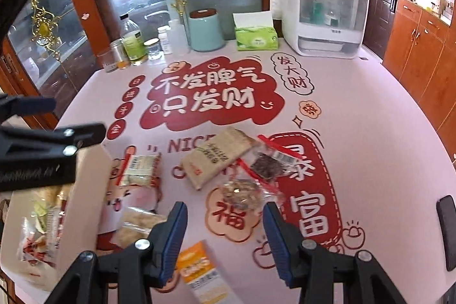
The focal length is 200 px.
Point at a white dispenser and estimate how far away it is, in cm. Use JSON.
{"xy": [324, 14], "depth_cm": 39.5}
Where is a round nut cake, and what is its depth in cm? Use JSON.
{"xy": [240, 194], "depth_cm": 28.4}
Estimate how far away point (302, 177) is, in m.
0.292
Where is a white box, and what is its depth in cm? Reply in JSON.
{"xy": [94, 181], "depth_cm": 27.4}
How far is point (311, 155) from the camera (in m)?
0.313
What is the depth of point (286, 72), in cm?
46.5
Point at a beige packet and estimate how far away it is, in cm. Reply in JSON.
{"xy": [216, 159], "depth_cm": 31.3}
